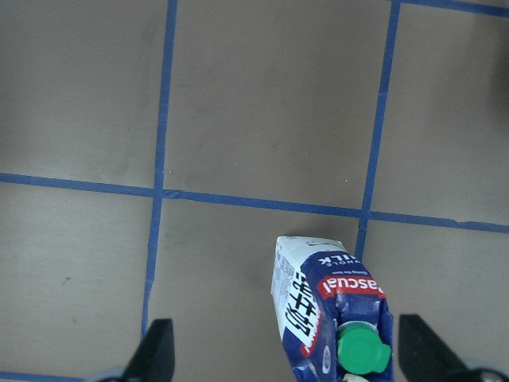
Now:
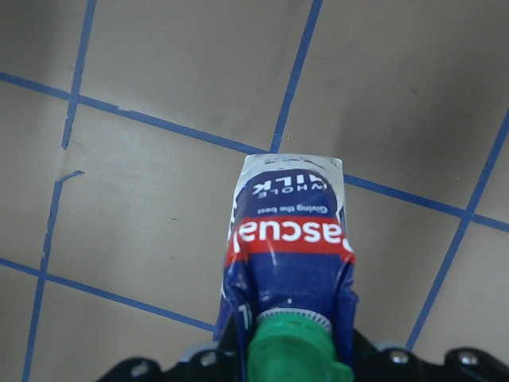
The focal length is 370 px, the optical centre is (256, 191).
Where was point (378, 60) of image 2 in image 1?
[241, 79]
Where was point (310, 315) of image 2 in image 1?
moved
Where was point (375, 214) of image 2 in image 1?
[275, 231]
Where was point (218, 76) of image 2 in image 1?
[84, 122]
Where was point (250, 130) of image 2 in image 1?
[129, 171]
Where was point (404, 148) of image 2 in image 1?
[287, 160]
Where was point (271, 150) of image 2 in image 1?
[156, 187]
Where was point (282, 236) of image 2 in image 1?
moved
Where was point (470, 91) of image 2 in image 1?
[337, 94]
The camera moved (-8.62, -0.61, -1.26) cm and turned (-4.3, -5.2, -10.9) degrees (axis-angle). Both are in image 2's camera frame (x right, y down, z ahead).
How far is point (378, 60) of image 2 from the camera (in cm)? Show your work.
Same point in image 1: (241, 79)
Lens distortion: small
With the camera's turn undone = (241, 79) rotated by (4.3, 5.2, 10.9) degrees = (299, 50)
Disparity in x = 299 - 378 = -79 px
Pixels from centre = 299 - 256 = 43 px
Depth = (focal length * move right - pixels from centre * move ahead) / disparity = (370 * (-8.62) - 43 * (-1.26)) / (-79) = (-3189.4 - (-54.18)) / (-79) = -3135.22 / (-79) = 39.7 cm
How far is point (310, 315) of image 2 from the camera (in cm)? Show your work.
Same point in image 1: it moved, so can't triangulate
Depth by eye: about 12.1 cm
